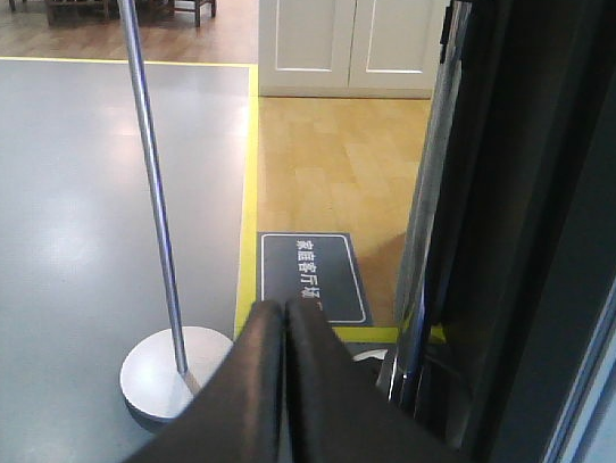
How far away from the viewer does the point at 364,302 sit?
The camera is 62.0 inches from the point at 364,302.
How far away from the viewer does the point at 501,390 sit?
The camera is 17.5 inches from the point at 501,390.
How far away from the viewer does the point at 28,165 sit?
The camera is 87.0 inches from the point at 28,165.
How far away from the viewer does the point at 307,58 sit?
The camera is 114.6 inches from the point at 307,58.
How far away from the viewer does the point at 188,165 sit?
The camera is 88.8 inches from the point at 188,165.
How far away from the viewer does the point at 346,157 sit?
The camera is 93.2 inches from the point at 346,157.
